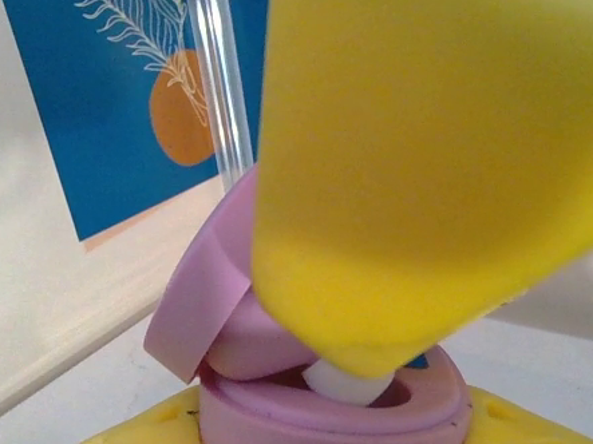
### How far away from the viewer does the spot at (147,161) sit (m)?
About 0.716 meters

### What depth does the camera see the spot at (412,187) at (m)?
About 0.039 meters

### How far is the spot at (520,344) from where the picture was taken (m)?
About 0.563 meters

### Distance from camera to the spot at (18,384): does it exceed 0.3 meters?
Yes

### How far away does the spot at (173,242) sit from the point where this was shot (m)?
About 0.774 meters

### If I'm looking through this camera, how far away is the spot at (268,305) (m)?
About 0.052 meters

### Tell me how far into the scene the spot at (102,162) sits, measured from the camera. Measure in m.
About 0.661 meters

